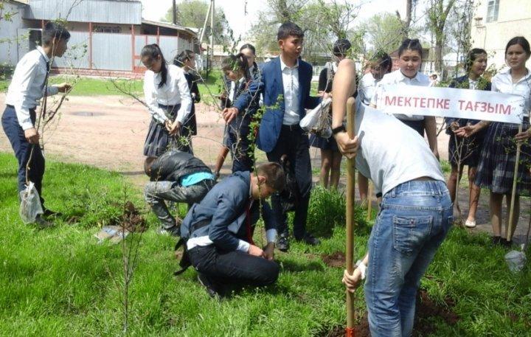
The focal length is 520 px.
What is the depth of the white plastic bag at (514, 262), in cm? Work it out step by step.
Edge pixels: (515, 249), (515, 272)
Physical span ≈ 19.2 cm
Span in the image = 272 − 249 = 23 px
Distance from the camera = focal length × physical span / span in the image = 520 × 19.2 / 23 = 434.1 cm
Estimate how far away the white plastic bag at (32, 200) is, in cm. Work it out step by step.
Edge pixels: (26, 185), (35, 221)
Physical span ≈ 34.8 cm
Span in the image = √((35 − 26)² + (221 − 185)²) = 37 px
Distance from the camera = focal length × physical span / span in the image = 520 × 34.8 / 37 = 489.1 cm
